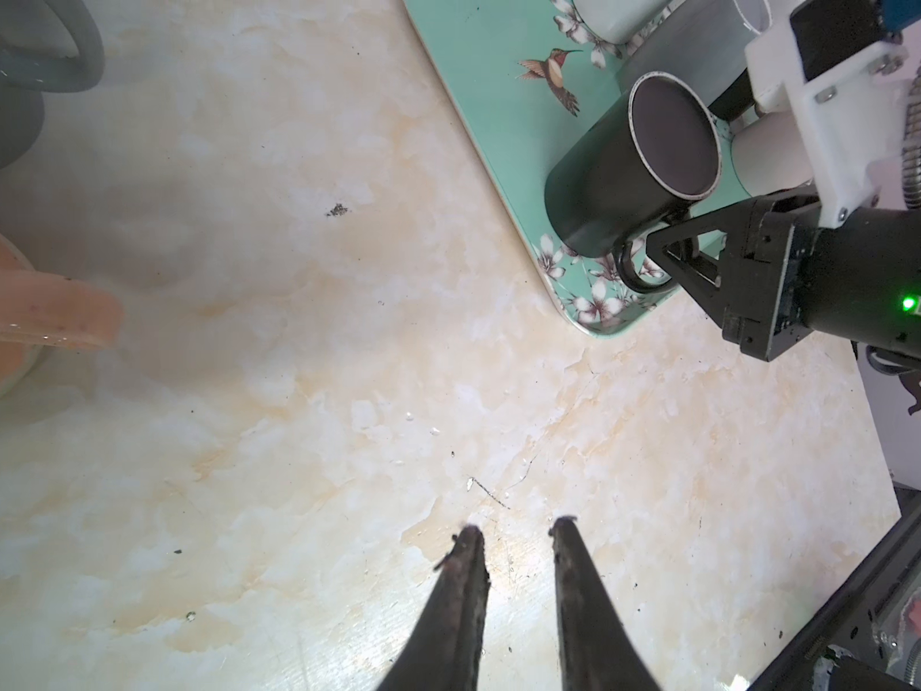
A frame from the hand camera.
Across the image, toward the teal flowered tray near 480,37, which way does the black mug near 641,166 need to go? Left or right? left
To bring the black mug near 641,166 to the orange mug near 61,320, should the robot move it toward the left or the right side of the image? left
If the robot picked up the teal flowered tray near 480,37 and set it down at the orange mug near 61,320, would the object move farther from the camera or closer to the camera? closer
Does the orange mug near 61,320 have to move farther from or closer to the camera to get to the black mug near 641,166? farther
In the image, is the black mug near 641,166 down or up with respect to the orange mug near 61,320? up
